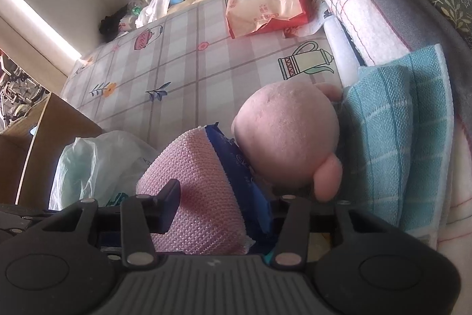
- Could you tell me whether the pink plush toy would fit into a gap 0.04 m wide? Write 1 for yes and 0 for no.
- 0
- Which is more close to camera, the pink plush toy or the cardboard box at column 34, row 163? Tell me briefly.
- The pink plush toy is in front.
